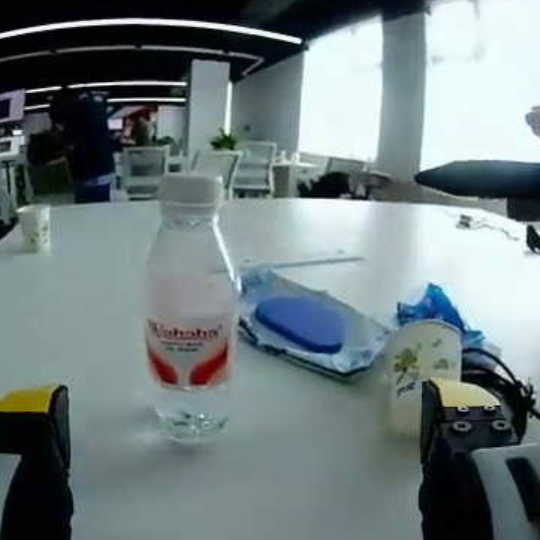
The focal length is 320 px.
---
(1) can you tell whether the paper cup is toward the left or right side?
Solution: left
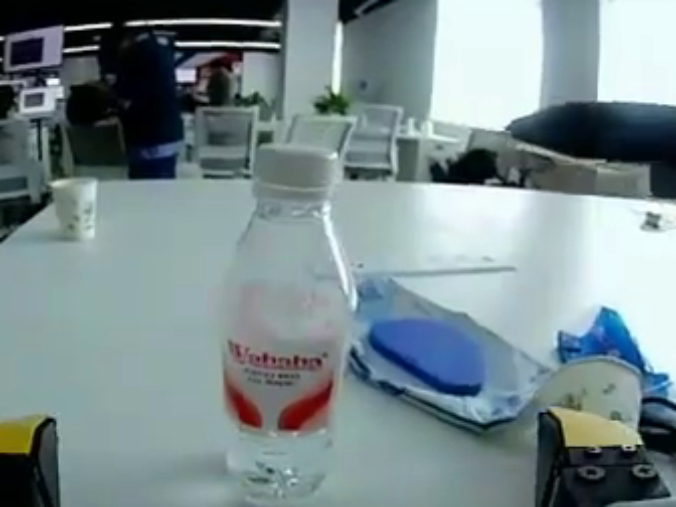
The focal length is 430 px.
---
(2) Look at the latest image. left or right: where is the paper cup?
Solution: left
